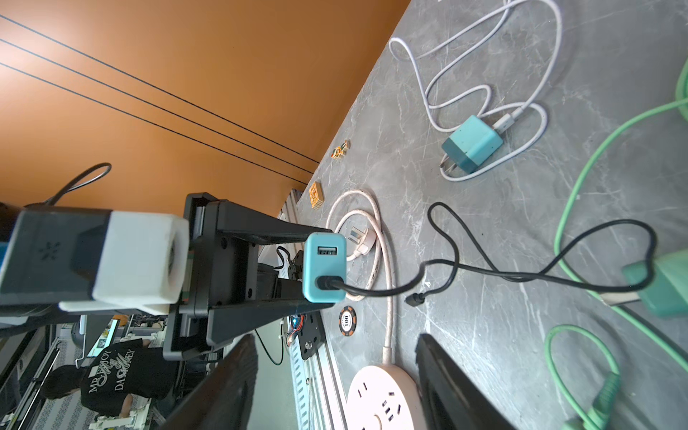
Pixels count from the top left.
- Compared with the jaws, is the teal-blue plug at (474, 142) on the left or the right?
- right
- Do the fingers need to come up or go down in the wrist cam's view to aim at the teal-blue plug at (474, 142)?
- up
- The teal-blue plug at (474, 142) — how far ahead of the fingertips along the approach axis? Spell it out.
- nineteen centimetres
